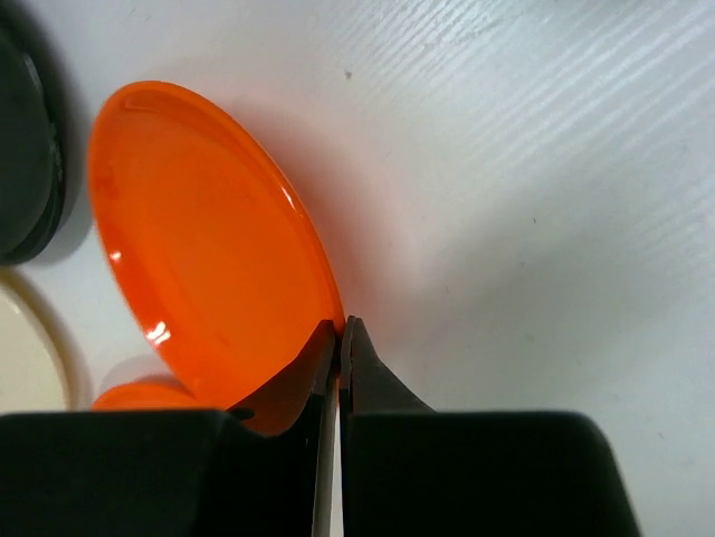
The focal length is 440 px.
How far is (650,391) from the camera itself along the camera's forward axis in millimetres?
160

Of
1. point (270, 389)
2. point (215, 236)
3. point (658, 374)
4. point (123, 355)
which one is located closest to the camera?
point (270, 389)

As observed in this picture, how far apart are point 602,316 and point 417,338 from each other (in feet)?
0.229

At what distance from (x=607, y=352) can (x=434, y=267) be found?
0.070m

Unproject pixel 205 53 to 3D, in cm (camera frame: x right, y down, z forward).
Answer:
(-6.0, -8.5, 17.0)

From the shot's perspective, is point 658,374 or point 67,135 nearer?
point 658,374

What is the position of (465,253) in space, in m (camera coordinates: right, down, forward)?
(0.039, -0.007, 0.165)

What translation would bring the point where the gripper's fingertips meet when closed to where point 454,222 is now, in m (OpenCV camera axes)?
(0.040, -0.037, 0.013)

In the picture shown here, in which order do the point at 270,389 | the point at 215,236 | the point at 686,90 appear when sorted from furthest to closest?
the point at 215,236 → the point at 686,90 → the point at 270,389

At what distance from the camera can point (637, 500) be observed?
0.178m

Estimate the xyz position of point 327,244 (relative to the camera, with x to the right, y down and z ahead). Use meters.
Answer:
(-0.013, -0.011, 0.183)

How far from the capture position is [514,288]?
0.163m

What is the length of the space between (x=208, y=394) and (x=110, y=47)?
16.0cm

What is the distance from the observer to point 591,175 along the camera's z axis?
14.2cm

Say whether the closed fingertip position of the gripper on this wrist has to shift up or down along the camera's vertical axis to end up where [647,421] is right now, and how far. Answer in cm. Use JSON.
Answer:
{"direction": "down", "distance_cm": 3.7}

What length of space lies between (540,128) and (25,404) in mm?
362

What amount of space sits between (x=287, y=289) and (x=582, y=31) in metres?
0.133

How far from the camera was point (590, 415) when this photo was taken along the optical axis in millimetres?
171

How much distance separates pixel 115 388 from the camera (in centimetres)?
25.2

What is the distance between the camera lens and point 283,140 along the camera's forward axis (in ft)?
0.565

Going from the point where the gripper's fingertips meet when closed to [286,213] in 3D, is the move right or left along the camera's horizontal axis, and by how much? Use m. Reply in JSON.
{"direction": "left", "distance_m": 0.021}

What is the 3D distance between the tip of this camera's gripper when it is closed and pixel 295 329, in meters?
0.042

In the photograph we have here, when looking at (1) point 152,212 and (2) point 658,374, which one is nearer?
(2) point 658,374

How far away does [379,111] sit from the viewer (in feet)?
0.513

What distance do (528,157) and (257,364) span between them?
14.4cm

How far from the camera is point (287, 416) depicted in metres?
0.072

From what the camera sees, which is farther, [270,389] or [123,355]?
[123,355]
